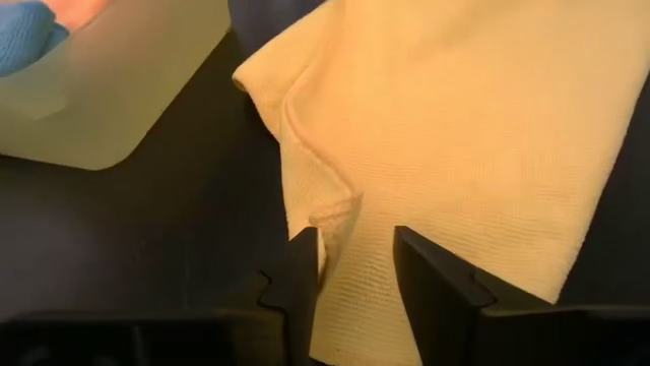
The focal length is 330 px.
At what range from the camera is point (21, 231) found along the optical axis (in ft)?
0.575

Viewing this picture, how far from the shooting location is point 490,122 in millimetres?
167

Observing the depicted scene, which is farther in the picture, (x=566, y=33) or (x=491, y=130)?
(x=566, y=33)

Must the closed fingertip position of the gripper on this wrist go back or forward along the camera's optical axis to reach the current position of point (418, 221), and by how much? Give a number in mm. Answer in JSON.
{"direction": "forward", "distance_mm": 32}

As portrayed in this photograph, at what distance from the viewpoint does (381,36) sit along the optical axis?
211mm

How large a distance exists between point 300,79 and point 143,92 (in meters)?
0.097

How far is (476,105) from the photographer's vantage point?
0.174m

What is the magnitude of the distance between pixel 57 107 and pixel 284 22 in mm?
179

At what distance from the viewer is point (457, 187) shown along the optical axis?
0.486 ft

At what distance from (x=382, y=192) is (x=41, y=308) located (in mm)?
163

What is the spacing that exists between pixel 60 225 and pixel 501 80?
9.94 inches

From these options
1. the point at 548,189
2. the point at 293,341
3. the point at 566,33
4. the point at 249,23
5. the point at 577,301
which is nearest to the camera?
the point at 293,341

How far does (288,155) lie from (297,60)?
7.7cm

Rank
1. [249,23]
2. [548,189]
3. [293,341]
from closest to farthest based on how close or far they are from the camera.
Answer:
[293,341], [548,189], [249,23]

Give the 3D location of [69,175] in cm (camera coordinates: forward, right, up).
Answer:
(19.7, -15.6, 0.6)

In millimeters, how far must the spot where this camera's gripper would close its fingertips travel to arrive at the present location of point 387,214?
39

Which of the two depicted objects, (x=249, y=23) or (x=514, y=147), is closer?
(x=514, y=147)

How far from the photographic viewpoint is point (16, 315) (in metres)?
0.146

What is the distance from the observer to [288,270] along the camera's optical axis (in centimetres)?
7.3

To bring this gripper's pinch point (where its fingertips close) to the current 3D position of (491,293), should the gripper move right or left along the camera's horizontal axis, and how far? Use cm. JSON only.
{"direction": "right", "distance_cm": 2.1}

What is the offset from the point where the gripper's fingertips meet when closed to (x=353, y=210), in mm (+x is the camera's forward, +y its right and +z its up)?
(32, 1, 8)

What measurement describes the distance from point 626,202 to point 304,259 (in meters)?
0.147

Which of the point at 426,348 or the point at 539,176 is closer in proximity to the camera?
the point at 426,348

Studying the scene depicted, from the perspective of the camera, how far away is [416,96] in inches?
7.18

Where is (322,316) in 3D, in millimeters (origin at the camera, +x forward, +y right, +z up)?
(125, -2, -50)

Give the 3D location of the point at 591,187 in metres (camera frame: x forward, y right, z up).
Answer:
(0.143, 0.116, -0.001)

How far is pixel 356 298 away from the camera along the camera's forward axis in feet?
0.412
